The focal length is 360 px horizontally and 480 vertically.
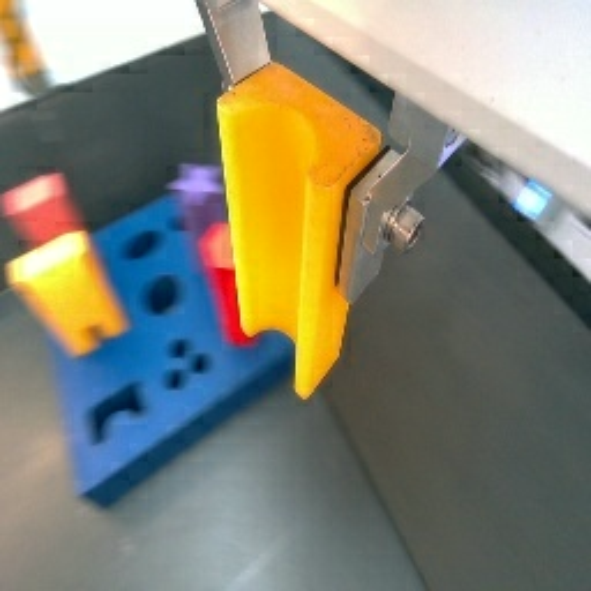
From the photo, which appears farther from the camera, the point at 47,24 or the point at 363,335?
the point at 47,24

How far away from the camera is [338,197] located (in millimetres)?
111

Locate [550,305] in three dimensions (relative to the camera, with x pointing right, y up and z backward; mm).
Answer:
(200, -6, -273)

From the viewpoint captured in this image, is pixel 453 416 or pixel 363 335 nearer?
pixel 453 416

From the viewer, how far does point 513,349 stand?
287mm

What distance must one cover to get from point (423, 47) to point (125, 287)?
0.407 m

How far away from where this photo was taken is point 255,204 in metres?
0.141

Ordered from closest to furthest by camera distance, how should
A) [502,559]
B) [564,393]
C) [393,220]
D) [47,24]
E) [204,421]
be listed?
[393,220] → [564,393] → [502,559] → [204,421] → [47,24]

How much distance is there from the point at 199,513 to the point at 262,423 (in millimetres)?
92

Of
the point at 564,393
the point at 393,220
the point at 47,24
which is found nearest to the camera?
the point at 393,220

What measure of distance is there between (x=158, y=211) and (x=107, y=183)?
0.086 meters

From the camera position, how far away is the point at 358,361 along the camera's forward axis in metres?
0.378

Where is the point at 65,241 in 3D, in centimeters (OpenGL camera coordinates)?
(-19.4, 3.5, -31.1)

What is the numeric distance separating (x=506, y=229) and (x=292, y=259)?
0.230m

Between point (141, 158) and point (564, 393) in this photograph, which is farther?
point (141, 158)

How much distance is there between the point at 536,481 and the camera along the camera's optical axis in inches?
10.80

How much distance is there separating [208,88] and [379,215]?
1.494 ft

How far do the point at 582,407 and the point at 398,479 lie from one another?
0.511 feet

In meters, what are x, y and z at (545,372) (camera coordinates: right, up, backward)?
(0.197, -0.045, -0.273)

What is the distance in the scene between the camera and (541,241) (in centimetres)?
30.4

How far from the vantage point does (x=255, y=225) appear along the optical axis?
0.146m

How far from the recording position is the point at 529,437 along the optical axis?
278mm

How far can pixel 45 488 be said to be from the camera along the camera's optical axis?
368 mm
